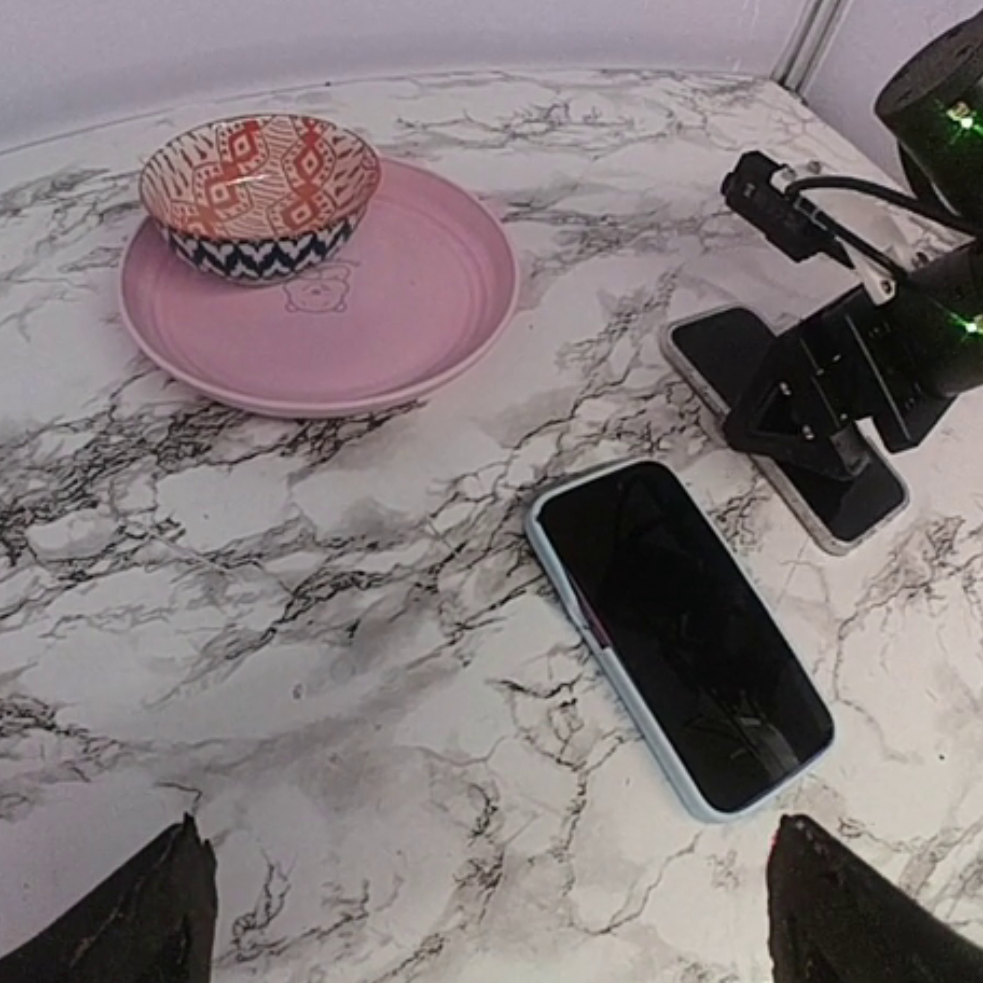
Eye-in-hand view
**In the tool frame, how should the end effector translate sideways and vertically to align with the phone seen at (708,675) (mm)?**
In the gripper's own frame, pointing the fingers straight at the phone seen at (708,675) calls for a shift of 85 millimetres right and 88 millimetres down.

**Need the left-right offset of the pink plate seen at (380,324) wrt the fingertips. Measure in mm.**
From here, 52 millimetres left.

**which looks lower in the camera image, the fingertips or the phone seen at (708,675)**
The fingertips are lower in the camera image.

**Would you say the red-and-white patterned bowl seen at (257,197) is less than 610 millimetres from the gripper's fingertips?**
Yep.

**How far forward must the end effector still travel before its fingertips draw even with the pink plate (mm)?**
Around 287 millimetres to go.

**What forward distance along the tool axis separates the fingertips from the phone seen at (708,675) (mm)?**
That'd be 149 millimetres.

